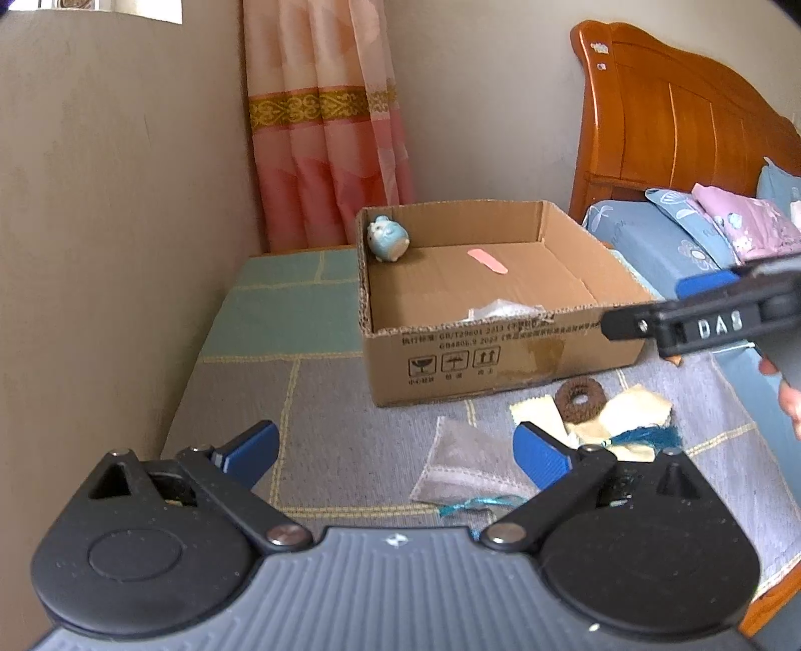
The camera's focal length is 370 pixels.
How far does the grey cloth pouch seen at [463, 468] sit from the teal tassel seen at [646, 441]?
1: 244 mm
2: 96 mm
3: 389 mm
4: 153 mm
4: 153 mm
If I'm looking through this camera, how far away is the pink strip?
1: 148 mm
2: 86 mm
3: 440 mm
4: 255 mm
3: 440 mm
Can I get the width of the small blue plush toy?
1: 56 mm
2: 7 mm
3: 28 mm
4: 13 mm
1: 56 mm
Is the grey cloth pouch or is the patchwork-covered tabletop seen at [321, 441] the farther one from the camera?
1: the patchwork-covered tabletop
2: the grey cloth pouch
1: the patchwork-covered tabletop
